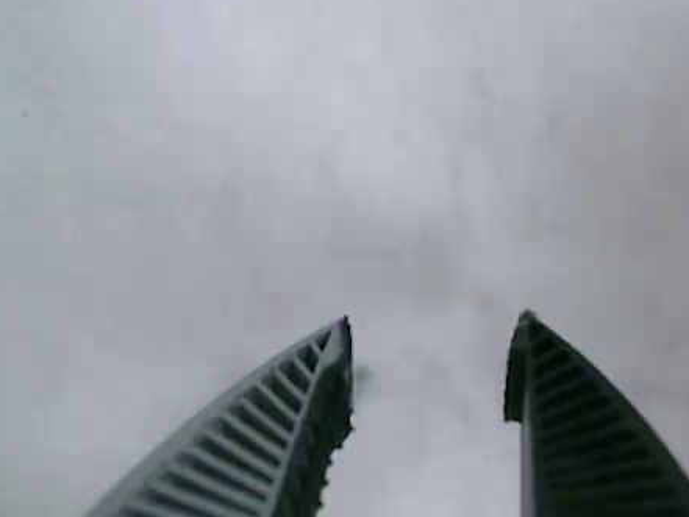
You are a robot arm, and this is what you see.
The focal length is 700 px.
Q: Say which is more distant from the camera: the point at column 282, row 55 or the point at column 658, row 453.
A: point at column 282, row 55
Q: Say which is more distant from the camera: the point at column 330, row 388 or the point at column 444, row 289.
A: point at column 444, row 289
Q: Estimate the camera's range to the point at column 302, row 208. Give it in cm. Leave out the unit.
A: 15.3
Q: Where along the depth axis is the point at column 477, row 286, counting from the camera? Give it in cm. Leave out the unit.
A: 14.8
